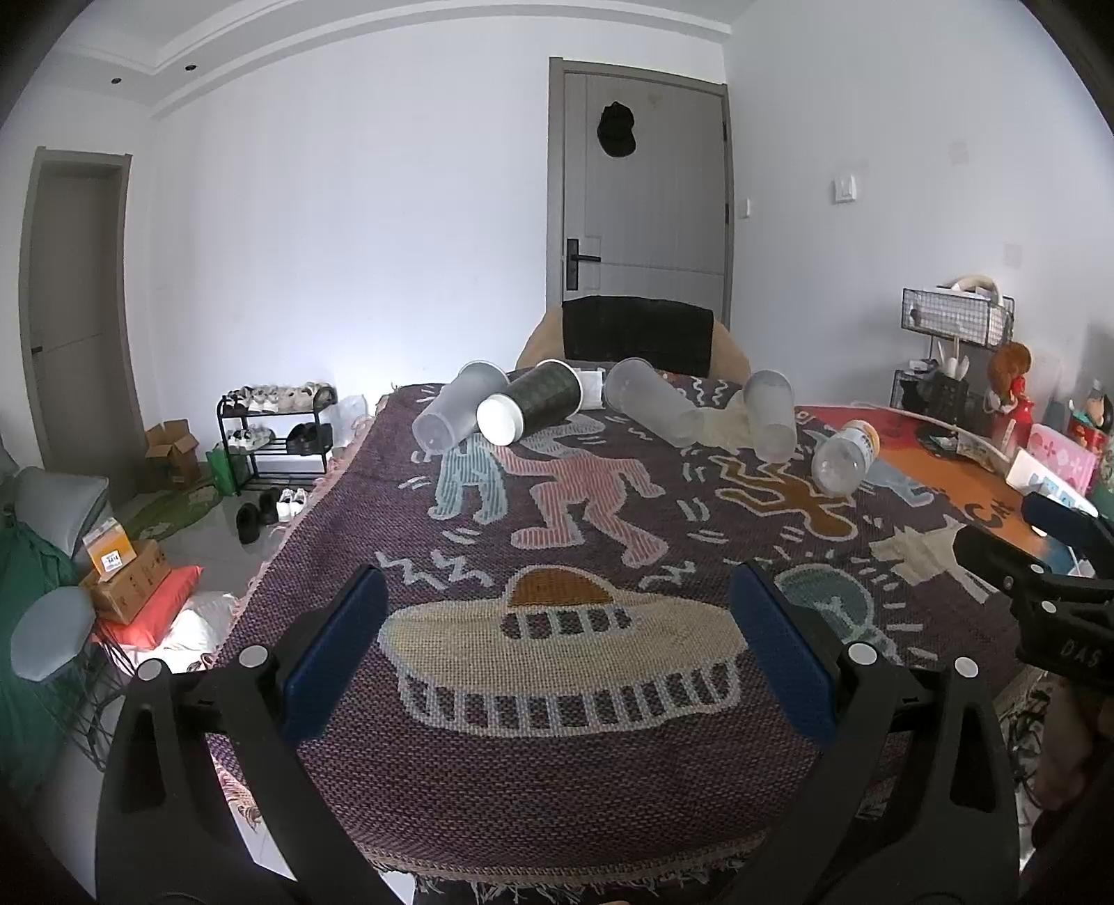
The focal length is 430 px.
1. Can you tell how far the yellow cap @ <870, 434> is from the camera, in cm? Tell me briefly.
The camera sees the yellow cap @ <870, 434> at a depth of 41.4 centimetres.
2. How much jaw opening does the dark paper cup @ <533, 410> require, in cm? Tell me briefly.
The real width of the dark paper cup @ <533, 410> is roughly 7.1 centimetres.
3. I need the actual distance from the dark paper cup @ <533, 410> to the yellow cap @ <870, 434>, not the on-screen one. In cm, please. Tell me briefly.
The 3D distance between the dark paper cup @ <533, 410> and the yellow cap @ <870, 434> comes to 41.9 centimetres.
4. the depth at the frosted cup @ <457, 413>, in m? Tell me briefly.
In camera coordinates, the frosted cup @ <457, 413> has a depth of 0.497 metres.
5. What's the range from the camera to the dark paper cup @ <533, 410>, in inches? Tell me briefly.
Relative to the camera, the dark paper cup @ <533, 410> sits at a depth of 20.5 inches.
